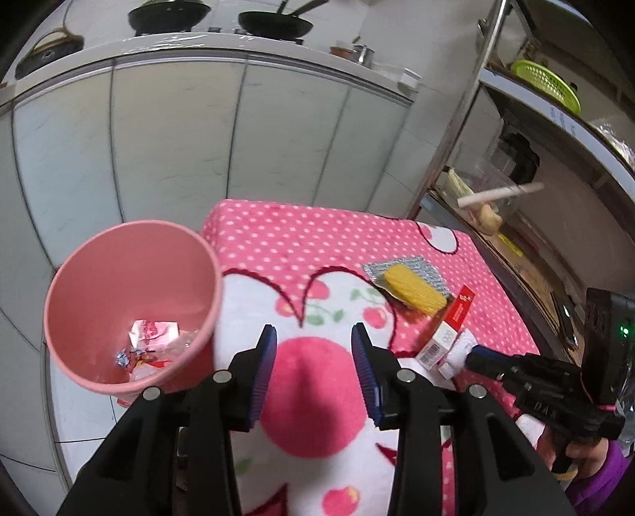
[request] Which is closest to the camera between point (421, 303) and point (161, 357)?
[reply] Point (421, 303).
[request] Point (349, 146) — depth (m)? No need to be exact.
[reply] 0.92 m.
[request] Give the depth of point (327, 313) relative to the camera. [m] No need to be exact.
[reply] 0.25 m.
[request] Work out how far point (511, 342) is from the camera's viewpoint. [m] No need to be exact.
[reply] 0.30 m.
